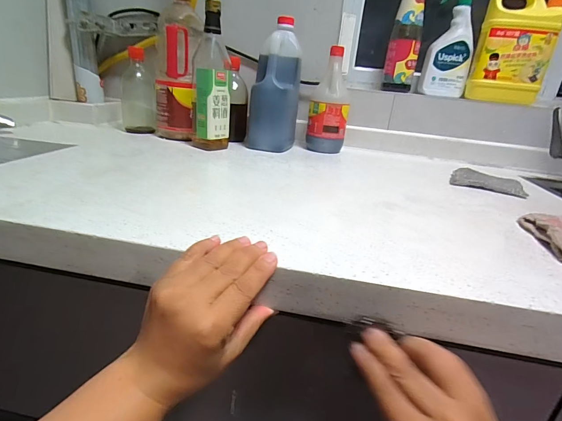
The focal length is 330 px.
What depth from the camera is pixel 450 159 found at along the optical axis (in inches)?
31.38

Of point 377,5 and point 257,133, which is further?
point 377,5

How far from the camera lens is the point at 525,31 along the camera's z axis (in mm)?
706

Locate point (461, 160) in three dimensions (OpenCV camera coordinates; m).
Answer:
(0.431, -0.121, 0.794)

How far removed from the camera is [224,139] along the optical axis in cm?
67.6

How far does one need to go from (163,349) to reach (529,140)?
0.874 meters

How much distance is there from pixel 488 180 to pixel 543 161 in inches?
10.89

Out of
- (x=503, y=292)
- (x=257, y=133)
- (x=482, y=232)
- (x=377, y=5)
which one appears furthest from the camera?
(x=377, y=5)

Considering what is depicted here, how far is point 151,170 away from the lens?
489 millimetres

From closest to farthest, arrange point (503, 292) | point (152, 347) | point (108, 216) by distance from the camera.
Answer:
point (152, 347)
point (503, 292)
point (108, 216)

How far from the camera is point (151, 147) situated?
2.041ft

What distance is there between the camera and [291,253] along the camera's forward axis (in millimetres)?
304

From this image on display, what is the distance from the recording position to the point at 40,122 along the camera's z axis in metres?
0.742

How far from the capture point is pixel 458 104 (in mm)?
784

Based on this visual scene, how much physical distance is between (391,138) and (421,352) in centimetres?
64.2

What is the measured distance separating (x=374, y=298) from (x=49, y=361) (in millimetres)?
527

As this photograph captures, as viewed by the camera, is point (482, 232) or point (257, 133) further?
point (257, 133)

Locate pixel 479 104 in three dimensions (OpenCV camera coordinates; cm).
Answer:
(46.4, -24.9, 77.6)

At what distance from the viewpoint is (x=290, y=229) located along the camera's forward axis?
1.153 ft

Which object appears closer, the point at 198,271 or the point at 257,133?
the point at 198,271

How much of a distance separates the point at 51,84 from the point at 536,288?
0.968m

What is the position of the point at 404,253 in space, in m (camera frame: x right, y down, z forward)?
(0.121, 0.043, 0.326)

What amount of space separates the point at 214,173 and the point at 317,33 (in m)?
0.477
